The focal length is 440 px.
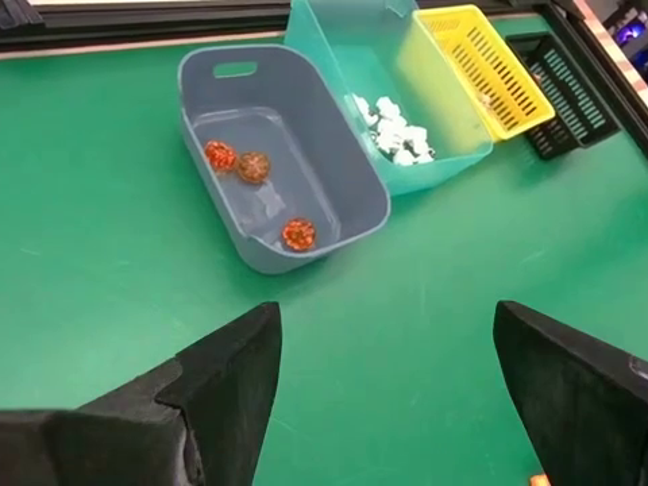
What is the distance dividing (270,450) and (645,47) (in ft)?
9.500

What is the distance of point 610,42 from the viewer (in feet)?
2.530

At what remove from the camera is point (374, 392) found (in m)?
0.310

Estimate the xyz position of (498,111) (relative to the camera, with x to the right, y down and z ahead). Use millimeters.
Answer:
(203, -153, 497)

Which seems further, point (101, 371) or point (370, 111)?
point (370, 111)

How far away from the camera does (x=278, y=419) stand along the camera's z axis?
0.276m

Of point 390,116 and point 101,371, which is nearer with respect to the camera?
point 101,371

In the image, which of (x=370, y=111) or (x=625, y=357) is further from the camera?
(x=370, y=111)

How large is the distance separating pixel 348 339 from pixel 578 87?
47.3 centimetres

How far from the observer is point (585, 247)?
485 mm

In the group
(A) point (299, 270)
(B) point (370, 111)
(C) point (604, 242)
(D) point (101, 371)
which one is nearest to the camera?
(D) point (101, 371)

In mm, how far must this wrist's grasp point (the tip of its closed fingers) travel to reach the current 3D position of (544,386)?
39

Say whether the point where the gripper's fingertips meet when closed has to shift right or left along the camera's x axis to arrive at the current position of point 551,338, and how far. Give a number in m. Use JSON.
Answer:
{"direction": "right", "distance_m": 0.026}

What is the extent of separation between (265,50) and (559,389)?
0.302 metres

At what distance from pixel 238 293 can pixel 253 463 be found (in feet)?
0.712

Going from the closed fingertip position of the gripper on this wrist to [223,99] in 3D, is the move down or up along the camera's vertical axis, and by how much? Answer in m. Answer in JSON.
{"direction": "up", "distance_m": 0.128}

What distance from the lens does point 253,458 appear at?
87 mm

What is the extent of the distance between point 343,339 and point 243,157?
6.01 inches

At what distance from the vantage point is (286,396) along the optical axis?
0.284m

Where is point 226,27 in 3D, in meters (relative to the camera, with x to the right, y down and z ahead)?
(-0.084, -0.185, 0.380)

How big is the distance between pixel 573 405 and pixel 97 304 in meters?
0.258

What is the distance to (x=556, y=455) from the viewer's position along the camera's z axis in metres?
0.078

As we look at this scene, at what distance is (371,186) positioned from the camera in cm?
31.2

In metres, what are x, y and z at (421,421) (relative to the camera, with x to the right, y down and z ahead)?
(0.072, 0.132, 0.316)

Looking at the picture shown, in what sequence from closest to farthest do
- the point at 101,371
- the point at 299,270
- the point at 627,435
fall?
the point at 627,435 < the point at 101,371 < the point at 299,270

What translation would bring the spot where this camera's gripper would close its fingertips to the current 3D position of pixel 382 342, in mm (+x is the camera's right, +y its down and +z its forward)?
(29, 55, 221)

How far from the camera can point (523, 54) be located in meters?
0.563
